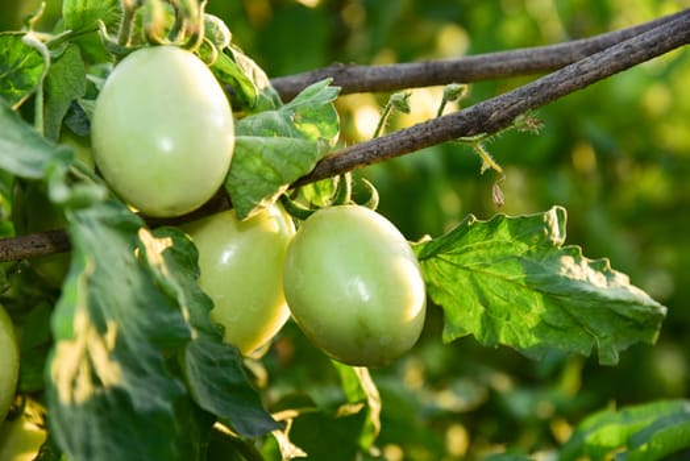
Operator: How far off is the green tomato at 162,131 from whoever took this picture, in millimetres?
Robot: 510 millimetres
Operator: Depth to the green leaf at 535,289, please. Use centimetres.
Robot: 57.1 centimetres
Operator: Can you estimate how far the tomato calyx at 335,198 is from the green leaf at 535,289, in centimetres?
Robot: 7.4 centimetres
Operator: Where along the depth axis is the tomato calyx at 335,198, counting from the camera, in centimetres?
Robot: 57.4 centimetres
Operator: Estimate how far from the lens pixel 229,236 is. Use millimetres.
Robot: 558 millimetres
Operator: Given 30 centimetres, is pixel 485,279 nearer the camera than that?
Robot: No
